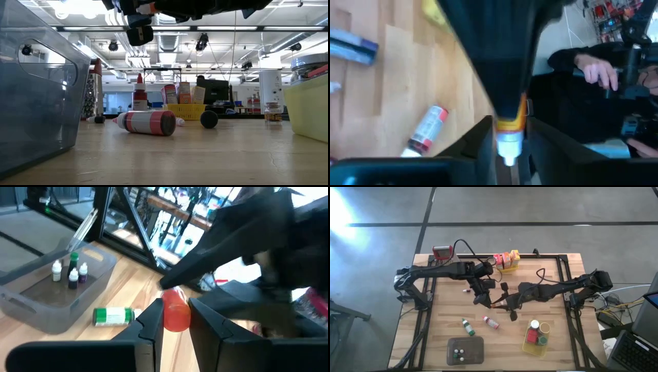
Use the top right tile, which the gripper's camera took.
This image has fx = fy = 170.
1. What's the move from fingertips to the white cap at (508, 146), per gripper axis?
0.2cm to the left; 0.9cm down; 1.3cm back
